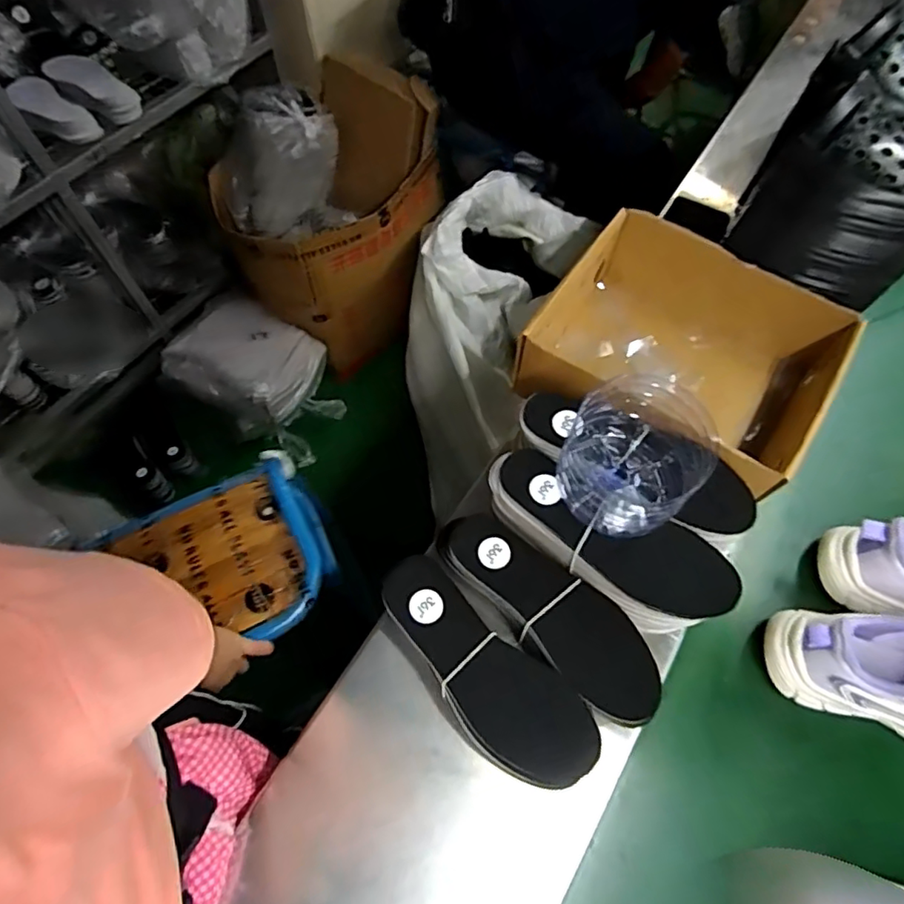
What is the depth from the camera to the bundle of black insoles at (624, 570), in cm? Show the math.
Edges: (504, 454), (714, 617)
Real size parallel to the image plane ≈ 22.6 cm
Size in the image = √((714 - 504)² + (617 - 454)²) = 266 px
Focal length ≈ 580 px
Distance = focal length × real size / size in the image = 580 × 22.6 / 266 = 49.3 cm
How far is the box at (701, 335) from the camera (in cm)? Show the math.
Edges: (554, 290), (828, 410)
Real size parallel to the image plane ≈ 31.3 cm
Size in the image = √((828 - 554)² + (410 - 290)²) = 299 px
Distance = focal length × real size / size in the image = 580 × 31.3 / 299 = 60.7 cm
